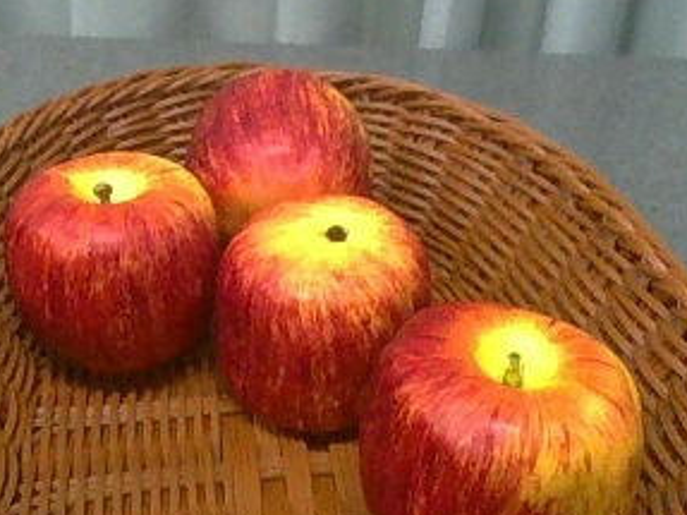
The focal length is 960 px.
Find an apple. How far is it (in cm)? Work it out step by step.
Position in the image: (501, 451)
Edges: (360, 453), (642, 453)
Size in the image = 642 - 360 = 282 px
True size ≈ 6.7 cm
Distance = focal length × true size / size in the image = 960 × 6.7 / 282 = 22.8 cm
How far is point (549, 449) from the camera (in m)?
0.211
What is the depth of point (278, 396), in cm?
28.4
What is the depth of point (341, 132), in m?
0.339
